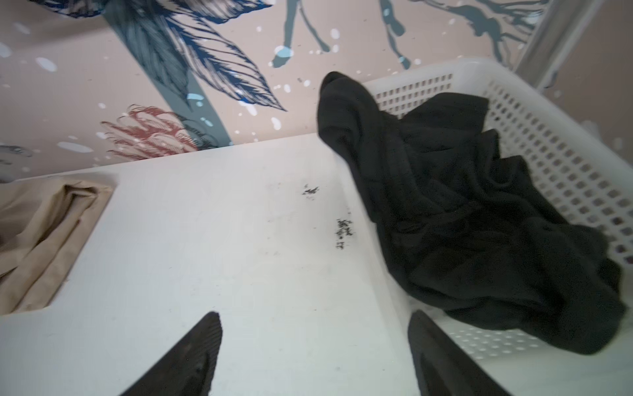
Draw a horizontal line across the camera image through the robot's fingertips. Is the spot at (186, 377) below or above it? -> below
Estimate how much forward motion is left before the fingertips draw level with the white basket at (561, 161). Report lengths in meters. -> 0.179
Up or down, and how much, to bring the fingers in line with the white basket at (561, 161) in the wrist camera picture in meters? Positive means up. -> 0.005
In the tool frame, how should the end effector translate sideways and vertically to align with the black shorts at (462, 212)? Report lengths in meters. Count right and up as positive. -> [0.185, -0.055]
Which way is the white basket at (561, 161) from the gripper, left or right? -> right
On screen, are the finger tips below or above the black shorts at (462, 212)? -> below
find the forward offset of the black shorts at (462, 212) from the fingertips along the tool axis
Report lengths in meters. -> 0.173
